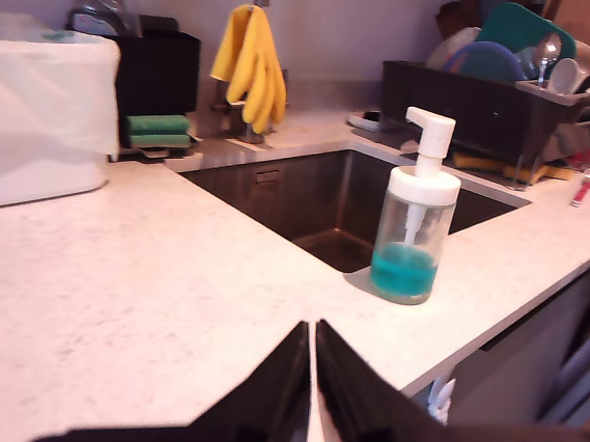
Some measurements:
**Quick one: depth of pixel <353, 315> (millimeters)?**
401 mm.

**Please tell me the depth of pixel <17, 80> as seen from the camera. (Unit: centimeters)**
46.8 cm.

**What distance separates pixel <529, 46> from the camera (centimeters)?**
78.0 cm.

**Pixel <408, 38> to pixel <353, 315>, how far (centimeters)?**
98.0 cm.

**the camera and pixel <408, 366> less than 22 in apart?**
Yes.

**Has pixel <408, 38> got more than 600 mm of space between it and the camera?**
Yes.

